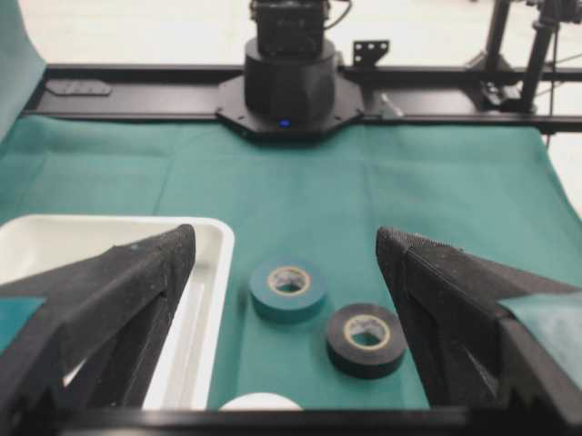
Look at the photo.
Prompt: Does a 0.027 m opening suffice to grasp the blue tape roll at (x=287, y=288) across its width?
[1] Yes [2] No
Response: [2] No

